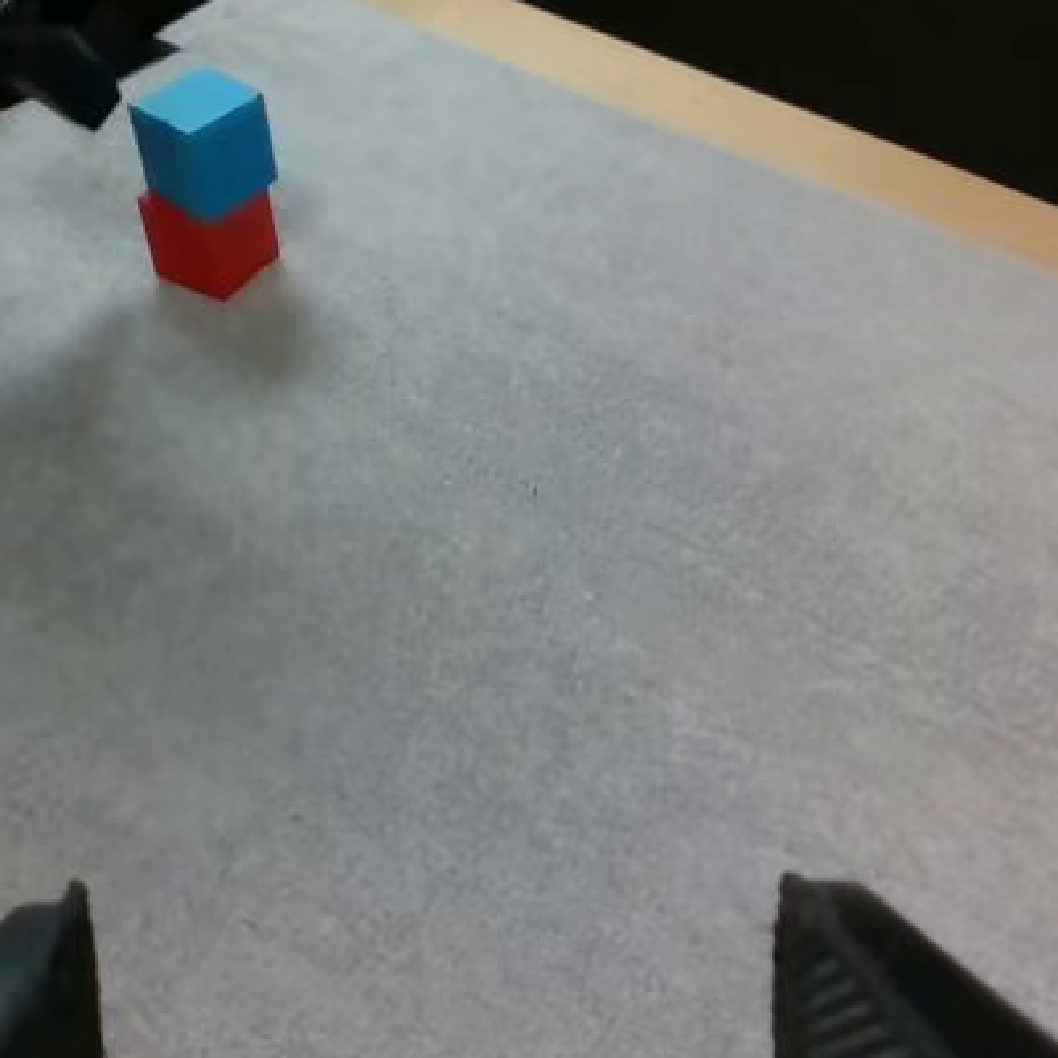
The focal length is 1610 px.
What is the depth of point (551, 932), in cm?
44.9
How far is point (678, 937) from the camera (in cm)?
44.4
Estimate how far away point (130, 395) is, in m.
0.636
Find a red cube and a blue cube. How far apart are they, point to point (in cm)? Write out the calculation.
Red cube: at (218, 255), depth ~ 65.9 cm
Blue cube: at (202, 128), depth ~ 61.9 cm
Difference in the image plane ~ 4.1 cm
Depth difference = 65.9 - 61.9 = 4.0 cm
Total distance = sqrt(difference in the image plane**2 + depth difference**2) = sqrt(4.1**2 + 4.0**2) = 5.7 cm
